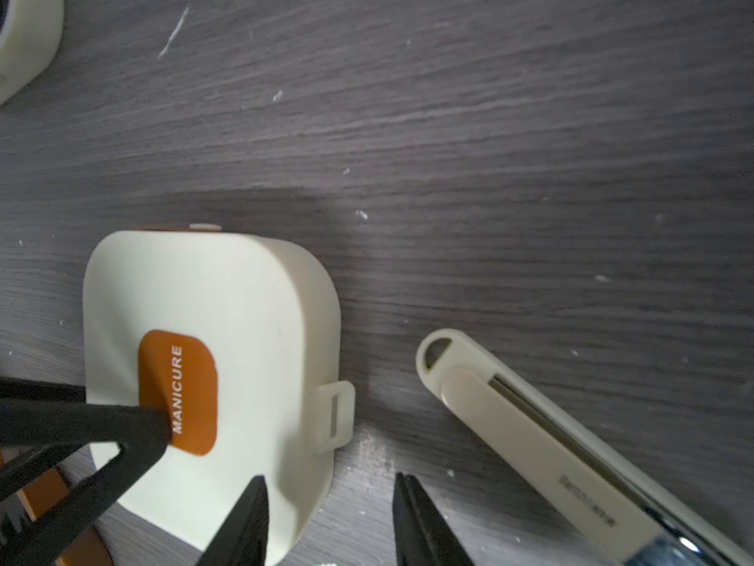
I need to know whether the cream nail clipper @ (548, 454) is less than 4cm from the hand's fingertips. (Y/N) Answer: N
